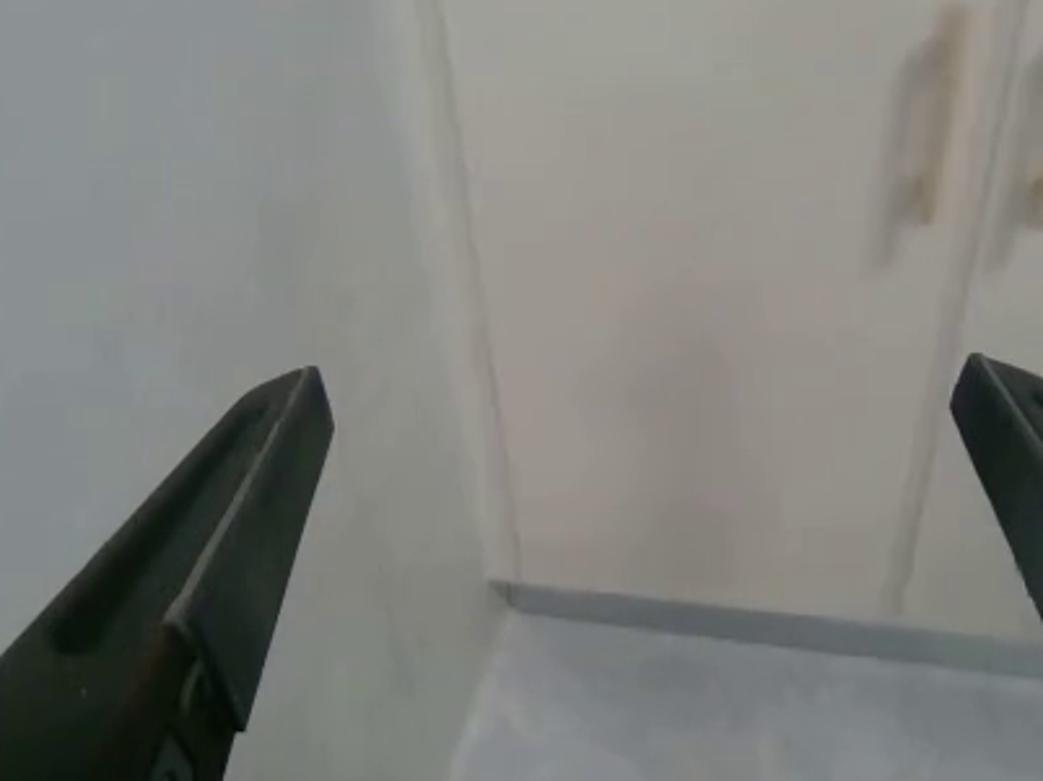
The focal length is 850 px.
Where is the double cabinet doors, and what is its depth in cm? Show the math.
Location: (797, 289)
Opposite edges: (483, 285), (948, 285)
Apparent size = 948 - 483 = 465 px
True size ≈ 35.4 cm
Distance = focal length * true size / apparent size = 850 * 35.4 / 465 = 64.7 cm
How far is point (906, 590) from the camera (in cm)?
78.5
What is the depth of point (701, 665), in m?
0.918
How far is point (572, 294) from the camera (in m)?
0.679
